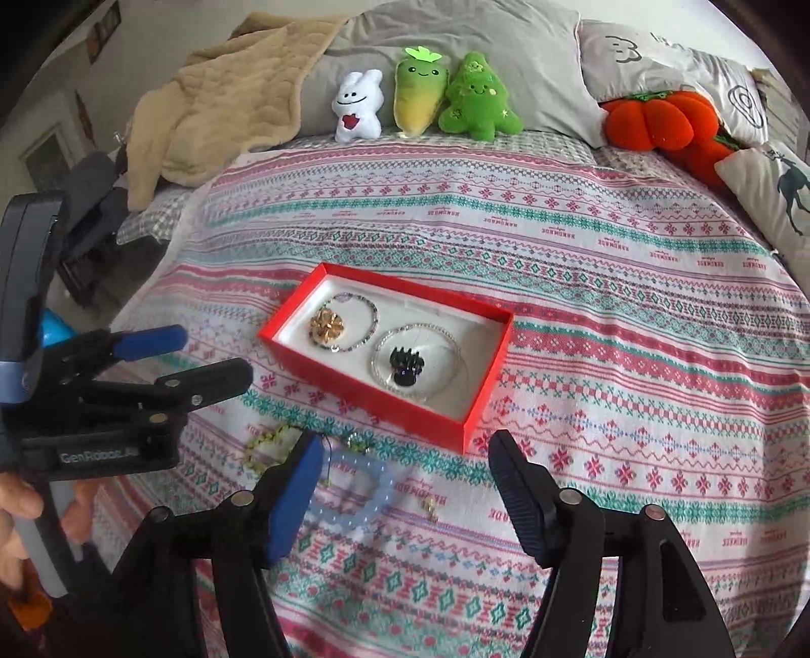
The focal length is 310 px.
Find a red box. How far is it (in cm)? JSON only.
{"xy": [443, 430], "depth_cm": 18.8}
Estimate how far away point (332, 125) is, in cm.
60.1
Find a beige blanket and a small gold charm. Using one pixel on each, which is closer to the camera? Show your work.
Beige blanket: at (237, 115), depth ~ 58.9 cm
Small gold charm: at (324, 325), depth ~ 24.9 cm
Depths: 24.9 < 58.9
Closer: small gold charm
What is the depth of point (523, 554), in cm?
16.5
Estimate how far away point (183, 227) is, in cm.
57.8
